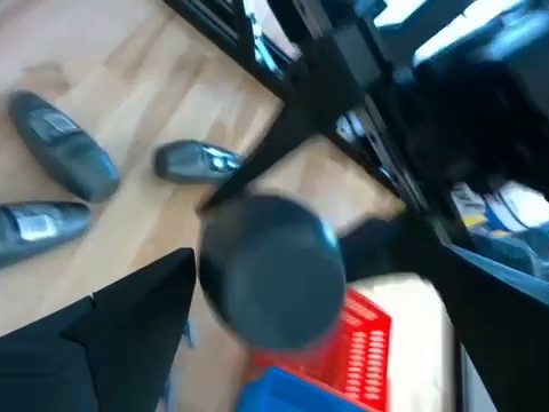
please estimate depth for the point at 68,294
30.4 cm

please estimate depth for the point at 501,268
8.5 cm

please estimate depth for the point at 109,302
7.2 cm

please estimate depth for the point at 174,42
47.4 cm

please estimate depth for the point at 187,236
38.5 cm

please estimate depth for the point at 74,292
30.7 cm

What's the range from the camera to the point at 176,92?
44.7 cm

